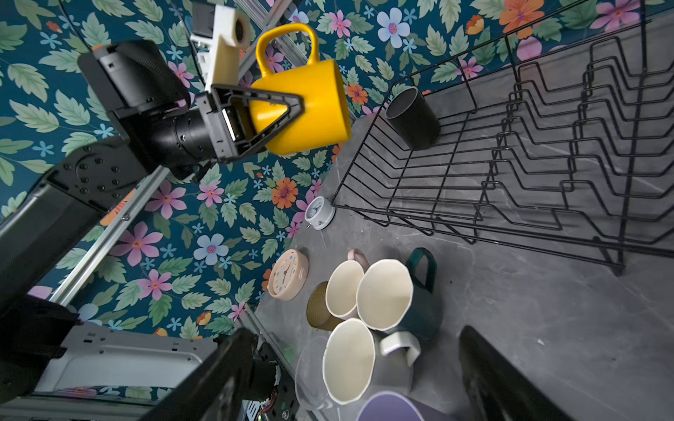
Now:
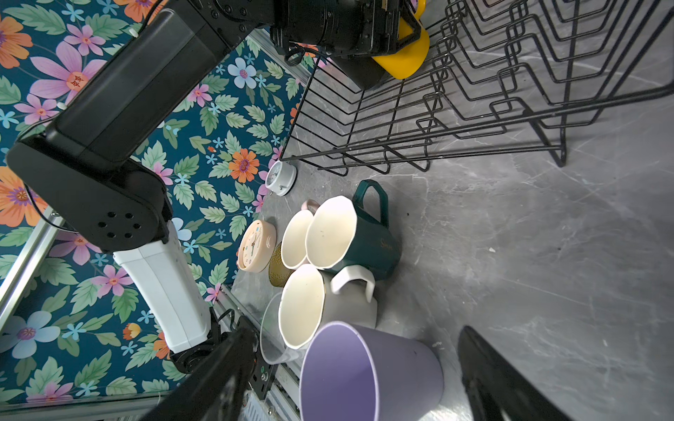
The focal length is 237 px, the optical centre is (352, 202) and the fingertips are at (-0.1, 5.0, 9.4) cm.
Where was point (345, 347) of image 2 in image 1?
[399, 419]
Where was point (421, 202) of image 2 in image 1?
[466, 274]
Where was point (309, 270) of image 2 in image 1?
[358, 325]
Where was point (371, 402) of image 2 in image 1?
out of view
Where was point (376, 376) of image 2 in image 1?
out of view
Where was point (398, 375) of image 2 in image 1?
out of view
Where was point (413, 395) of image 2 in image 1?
out of view
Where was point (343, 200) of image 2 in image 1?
[397, 265]
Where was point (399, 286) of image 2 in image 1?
[438, 355]
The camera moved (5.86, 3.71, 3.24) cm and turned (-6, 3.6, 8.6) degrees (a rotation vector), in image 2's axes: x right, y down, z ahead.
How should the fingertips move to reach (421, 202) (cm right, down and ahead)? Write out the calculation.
Same point in image 1: (466, 274)
Lens distortion: small
With the camera's turn undone = (466, 274) rotated by (6, -3.6, -8.6) degrees = (453, 230)
Parallax in x = 453 - 421 = 32 px
Pixels from centre = 453 - 352 = 101 px
Depth = (focal length * move right - pixels from centre * move ahead) / parallax = (237 * 5.86 - 101 * 3.24) / 32 = (1388.82 - 327.24) / 32 = 1061.58 / 32 = 33.2 cm
Right of the camera = (x - centre x) * depth / focal length = (421 - 352) * 33.2 / 237 = 9.7 cm
Down from the camera = (y - centre y) * depth / focal length = (202 - 202) * 33.2 / 237 = 0.0 cm
From the fingertips = (right, down, depth) - fingertips = (9.7, 0.0, 33.2) - (-0.1, 5.0, 9.4) = (9.8, -5.0, 23.8) cm
Is that point where the fingertips would close? no
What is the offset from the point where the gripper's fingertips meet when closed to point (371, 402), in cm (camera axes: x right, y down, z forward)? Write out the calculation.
Same point in image 1: out of view, so can't triangulate
Depth: about 23.9 cm
Right of the camera: about 1.9 cm
Down from the camera: about 19.0 cm
From the fingertips = (right, down, depth) - fingertips = (1.9, 19.0, 23.9) - (-0.1, 5.0, 9.4) = (2.0, 14.0, 14.5) cm
Is that point where the fingertips would close? no
